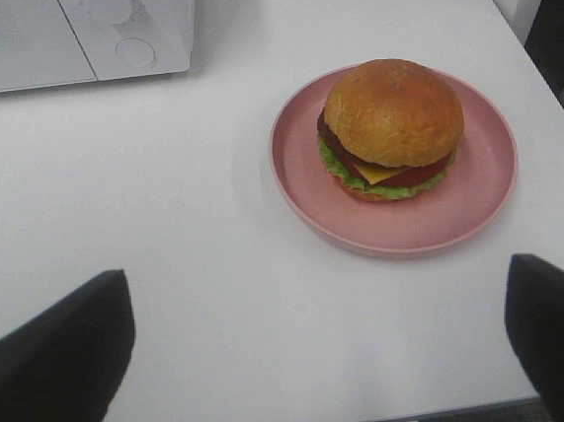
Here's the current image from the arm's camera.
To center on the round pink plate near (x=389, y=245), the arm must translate right.
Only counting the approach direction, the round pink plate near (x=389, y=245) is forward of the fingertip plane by 23.7 cm.
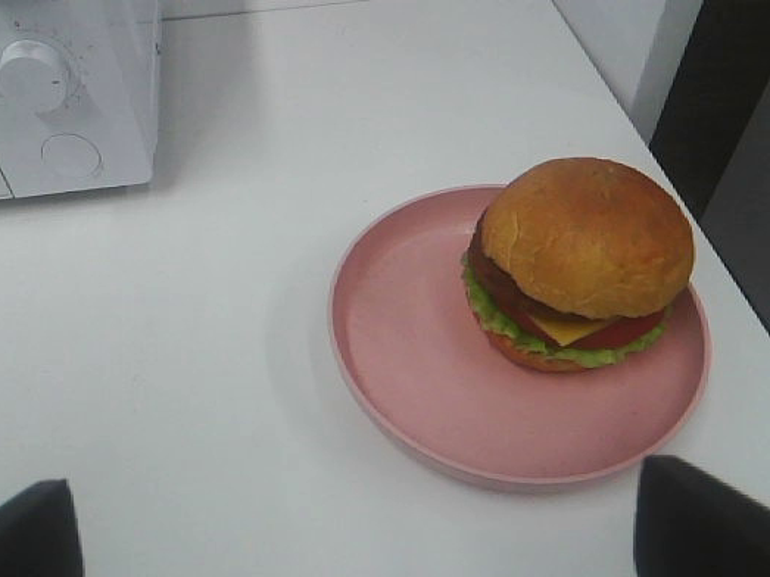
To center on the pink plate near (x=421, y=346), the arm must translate right.
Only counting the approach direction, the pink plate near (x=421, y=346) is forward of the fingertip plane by 28.9 cm.
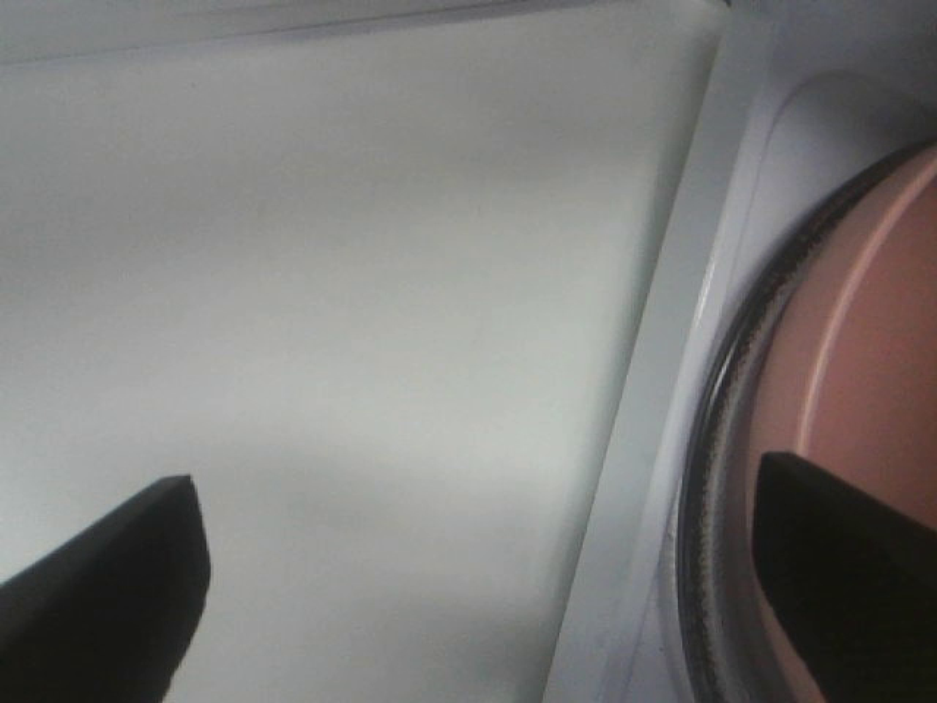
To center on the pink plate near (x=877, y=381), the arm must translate right.
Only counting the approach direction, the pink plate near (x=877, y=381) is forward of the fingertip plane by 9.2 cm.
